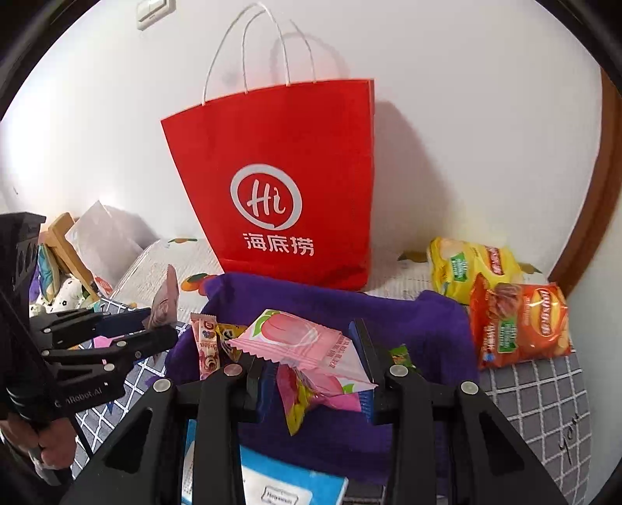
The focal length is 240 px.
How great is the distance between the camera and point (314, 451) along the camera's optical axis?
0.585 feet

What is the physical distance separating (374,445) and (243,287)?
0.865ft

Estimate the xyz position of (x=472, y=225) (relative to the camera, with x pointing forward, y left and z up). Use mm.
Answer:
(342, -277, 50)

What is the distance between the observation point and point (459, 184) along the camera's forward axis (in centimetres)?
30.7

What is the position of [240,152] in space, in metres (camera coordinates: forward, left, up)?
(0.219, 0.070, 0.100)

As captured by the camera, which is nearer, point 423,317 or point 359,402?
point 359,402

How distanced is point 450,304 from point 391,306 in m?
0.075

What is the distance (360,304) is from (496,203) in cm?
28.8

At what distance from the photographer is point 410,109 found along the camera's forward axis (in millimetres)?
258

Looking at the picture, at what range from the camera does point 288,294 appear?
312mm

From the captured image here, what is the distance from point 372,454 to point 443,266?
0.256 m

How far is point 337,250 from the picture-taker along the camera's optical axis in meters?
0.280

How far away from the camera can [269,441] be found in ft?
0.614

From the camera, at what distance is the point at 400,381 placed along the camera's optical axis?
68mm

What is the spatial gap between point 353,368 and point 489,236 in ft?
1.351

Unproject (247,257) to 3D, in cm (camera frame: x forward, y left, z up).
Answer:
(33.1, 9.0, -0.7)

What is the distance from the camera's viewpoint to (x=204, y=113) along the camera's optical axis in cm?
19.4

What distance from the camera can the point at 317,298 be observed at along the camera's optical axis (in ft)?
0.987

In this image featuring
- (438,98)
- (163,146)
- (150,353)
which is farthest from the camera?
(163,146)

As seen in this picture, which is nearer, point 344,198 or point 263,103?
point 263,103

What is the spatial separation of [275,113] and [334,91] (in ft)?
0.183

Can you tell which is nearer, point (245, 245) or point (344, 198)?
point (344, 198)

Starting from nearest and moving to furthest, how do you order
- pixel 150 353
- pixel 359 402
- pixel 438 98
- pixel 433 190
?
pixel 150 353
pixel 359 402
pixel 438 98
pixel 433 190
